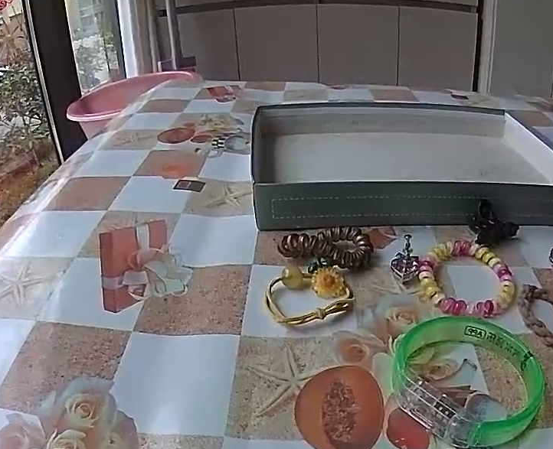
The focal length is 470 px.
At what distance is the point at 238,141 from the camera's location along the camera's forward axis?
509 millimetres

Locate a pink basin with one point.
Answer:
[119, 99]

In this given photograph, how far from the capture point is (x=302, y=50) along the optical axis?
164.9cm

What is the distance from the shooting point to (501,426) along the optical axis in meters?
0.169

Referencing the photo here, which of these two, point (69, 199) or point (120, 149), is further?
point (120, 149)

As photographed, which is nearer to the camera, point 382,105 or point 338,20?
point 382,105

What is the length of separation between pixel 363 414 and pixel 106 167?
356 mm

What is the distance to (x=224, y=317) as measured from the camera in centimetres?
26.2

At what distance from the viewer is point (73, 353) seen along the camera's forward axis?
235 millimetres

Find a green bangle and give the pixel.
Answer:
[465, 388]

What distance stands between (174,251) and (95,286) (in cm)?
6.2

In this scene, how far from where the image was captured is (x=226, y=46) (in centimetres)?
165.6

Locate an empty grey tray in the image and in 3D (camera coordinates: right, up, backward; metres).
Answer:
(425, 206), at (0.107, 0.016, -0.332)

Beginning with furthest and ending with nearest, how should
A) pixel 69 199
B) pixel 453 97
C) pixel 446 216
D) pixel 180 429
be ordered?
pixel 453 97 > pixel 69 199 > pixel 446 216 > pixel 180 429

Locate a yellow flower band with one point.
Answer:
(309, 291)

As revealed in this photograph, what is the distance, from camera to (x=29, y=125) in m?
1.196

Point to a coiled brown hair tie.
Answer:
(328,241)

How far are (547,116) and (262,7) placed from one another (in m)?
1.229

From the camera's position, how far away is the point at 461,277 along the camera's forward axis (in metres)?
0.285

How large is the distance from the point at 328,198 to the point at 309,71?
1.475m

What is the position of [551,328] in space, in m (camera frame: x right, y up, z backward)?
(0.162, -0.055, -0.240)

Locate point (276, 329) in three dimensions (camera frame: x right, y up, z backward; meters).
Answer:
(0.000, -0.057, -0.253)
